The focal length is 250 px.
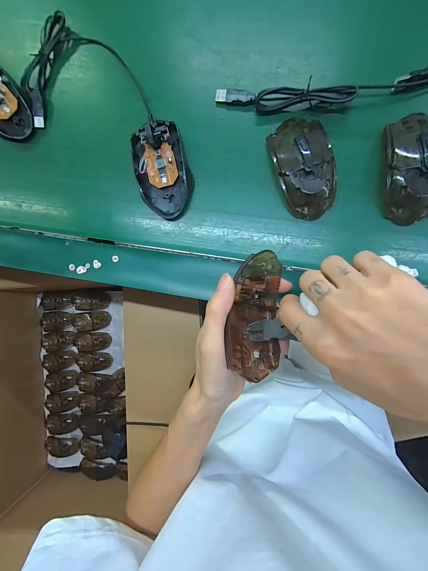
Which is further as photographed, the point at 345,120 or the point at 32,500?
the point at 32,500

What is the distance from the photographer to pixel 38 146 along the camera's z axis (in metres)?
0.330

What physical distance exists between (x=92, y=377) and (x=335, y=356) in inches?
30.28

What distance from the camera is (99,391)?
736 millimetres

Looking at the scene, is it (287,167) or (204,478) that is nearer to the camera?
(287,167)

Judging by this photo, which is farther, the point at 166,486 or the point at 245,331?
the point at 166,486

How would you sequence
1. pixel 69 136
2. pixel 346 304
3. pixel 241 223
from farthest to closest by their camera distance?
pixel 69 136
pixel 241 223
pixel 346 304

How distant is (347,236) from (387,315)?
0.500 feet

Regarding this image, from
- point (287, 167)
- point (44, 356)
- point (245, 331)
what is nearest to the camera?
point (245, 331)

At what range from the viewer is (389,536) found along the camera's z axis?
215 mm

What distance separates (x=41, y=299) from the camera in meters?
0.774

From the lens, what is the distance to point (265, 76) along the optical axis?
0.943 feet

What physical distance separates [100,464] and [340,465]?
73.8 centimetres

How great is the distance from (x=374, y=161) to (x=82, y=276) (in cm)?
36.8

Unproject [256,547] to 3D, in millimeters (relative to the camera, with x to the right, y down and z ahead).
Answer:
(36, 220, 207)

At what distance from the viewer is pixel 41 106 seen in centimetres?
31.6

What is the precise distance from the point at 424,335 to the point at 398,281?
34mm

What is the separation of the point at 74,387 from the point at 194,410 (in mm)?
716

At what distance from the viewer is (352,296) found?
0.531ft

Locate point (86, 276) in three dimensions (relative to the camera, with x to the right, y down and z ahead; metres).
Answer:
(-0.164, -0.011, 0.318)

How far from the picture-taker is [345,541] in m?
0.224

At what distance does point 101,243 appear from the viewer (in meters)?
0.319

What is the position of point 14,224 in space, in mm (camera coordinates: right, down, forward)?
(-271, -83, 334)
